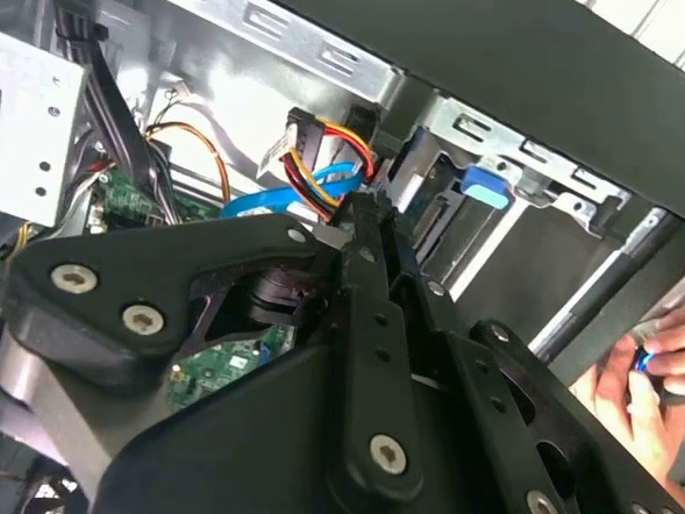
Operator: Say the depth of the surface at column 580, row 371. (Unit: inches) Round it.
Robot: The depth is 8 inches.
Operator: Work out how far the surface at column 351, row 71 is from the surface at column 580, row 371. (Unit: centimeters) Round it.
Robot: Somewhere around 16 centimeters.
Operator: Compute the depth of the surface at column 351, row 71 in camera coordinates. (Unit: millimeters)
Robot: Somewhere near 133 millimeters.
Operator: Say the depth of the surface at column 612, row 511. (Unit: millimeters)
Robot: Close to 78 millimeters.
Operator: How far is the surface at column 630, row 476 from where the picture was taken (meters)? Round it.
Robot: It's about 0.09 meters away.
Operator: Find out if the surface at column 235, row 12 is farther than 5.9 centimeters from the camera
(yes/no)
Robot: yes
